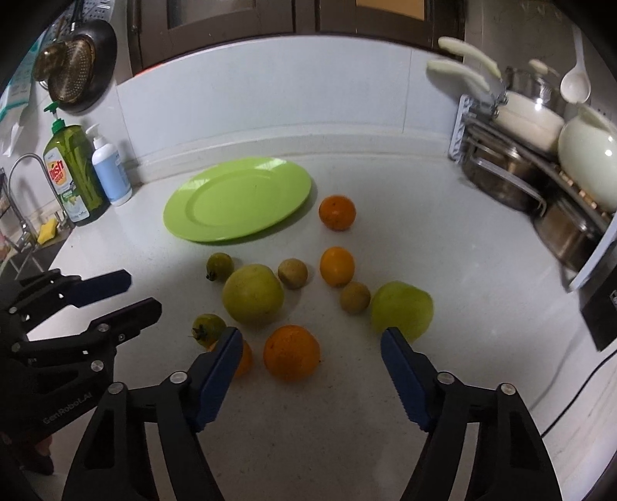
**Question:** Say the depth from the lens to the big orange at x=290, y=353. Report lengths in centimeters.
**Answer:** 14.8 cm

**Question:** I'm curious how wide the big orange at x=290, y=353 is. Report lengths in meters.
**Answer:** 0.039 m

